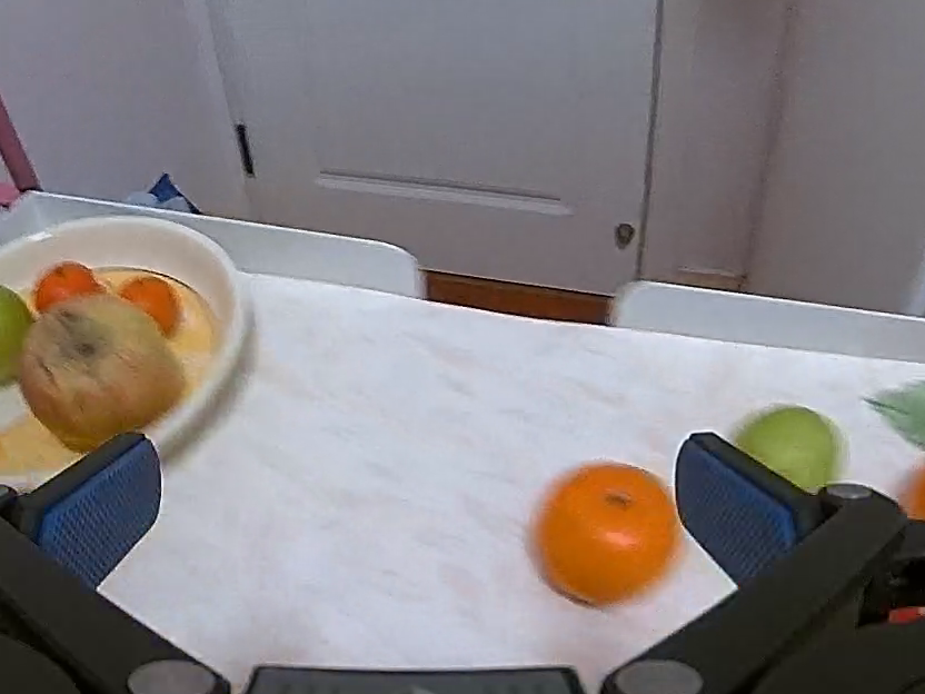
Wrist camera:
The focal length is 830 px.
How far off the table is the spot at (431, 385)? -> around 0 mm
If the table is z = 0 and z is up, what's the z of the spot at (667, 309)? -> around 22 mm
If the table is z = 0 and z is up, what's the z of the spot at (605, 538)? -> around 39 mm
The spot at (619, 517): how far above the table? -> around 42 mm
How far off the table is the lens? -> around 312 mm
